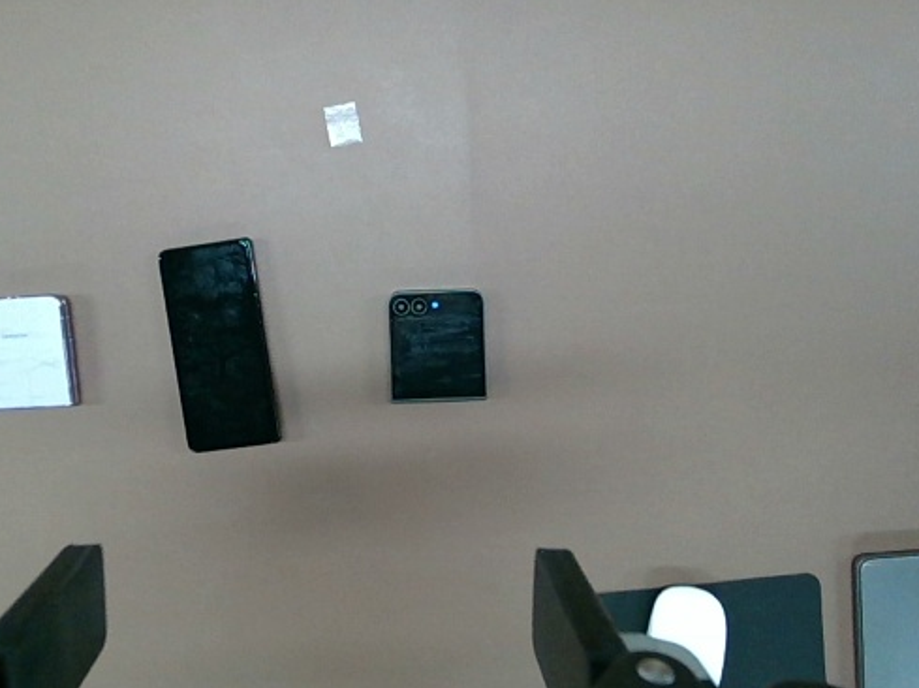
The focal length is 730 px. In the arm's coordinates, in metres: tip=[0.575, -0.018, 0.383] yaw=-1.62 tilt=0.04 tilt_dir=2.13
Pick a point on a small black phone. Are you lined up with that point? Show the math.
Small black phone: pixel (207, 281)
Where the gripper would land: (370, 315)
Gap right in the picture ~ -0.121 m
Gap up in the picture ~ 0.029 m
Picture right, in the arm's axes = (cos(yaw), sin(yaw)) = (cos(-1.62), sin(-1.62)) = (-0.049, -0.999)
Picture up, in the arm's axes = (-sin(yaw), cos(yaw)) = (0.999, -0.049)
Move = gap right * picture right + gap up * picture up = -0.121 * (-0.049, -0.999) + 0.029 * (0.999, -0.049) = (0.035, 0.119) m
New position = tip + move = (0.575, -0.018) + (0.035, 0.119) = (0.610, 0.101) m
Distance to move = sqrt(0.035**2 + 0.119**2) = 0.124 m
Lined up (within 0.02 m)? 0.124 >= 0.02, so no
